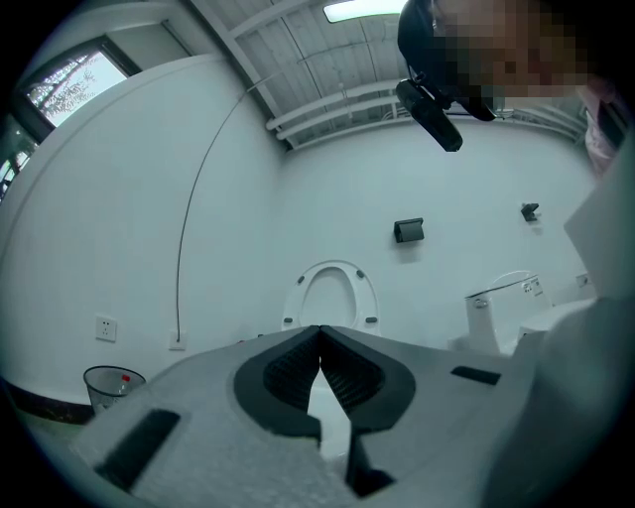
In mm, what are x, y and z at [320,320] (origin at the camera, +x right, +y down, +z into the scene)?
(14, 271, 561)

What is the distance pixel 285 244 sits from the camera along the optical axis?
124.9cm

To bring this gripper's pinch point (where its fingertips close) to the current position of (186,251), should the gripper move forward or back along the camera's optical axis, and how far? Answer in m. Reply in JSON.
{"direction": "forward", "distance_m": 0.516}

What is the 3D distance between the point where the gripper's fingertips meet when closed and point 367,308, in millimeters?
441

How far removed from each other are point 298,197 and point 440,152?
1.471 metres

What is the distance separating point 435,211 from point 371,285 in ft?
2.668

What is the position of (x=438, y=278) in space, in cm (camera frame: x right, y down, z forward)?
(70.7, 15.1, 73.2)

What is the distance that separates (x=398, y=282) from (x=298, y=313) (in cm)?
61.2

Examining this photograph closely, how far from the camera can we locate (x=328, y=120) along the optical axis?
169.3 cm

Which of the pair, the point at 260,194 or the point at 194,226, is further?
the point at 260,194

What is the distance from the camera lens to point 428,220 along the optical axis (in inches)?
34.45

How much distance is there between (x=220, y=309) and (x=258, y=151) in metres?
1.496

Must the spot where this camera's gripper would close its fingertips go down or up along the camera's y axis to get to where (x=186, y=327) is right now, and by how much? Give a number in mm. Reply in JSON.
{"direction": "down", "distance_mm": 316}

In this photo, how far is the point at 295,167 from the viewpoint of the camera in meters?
1.681

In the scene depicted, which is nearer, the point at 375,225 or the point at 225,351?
the point at 225,351

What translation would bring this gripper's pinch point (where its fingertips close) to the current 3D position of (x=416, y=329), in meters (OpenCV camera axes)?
(0.530, 0.370, 0.566)

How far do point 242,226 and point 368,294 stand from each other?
97.2 centimetres

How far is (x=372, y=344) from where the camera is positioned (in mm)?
76

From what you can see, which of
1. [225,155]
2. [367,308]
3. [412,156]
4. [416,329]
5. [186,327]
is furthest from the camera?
[412,156]

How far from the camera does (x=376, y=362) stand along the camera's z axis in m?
0.058

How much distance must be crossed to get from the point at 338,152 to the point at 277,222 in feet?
3.502

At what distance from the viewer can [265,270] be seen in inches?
47.67

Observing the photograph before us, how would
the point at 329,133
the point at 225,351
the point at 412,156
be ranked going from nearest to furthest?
1. the point at 225,351
2. the point at 412,156
3. the point at 329,133

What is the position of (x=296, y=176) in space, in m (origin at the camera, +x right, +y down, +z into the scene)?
(-0.244, -0.876, 1.591)

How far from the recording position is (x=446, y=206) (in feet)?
2.785

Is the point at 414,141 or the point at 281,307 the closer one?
the point at 281,307

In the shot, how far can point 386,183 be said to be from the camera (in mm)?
1110
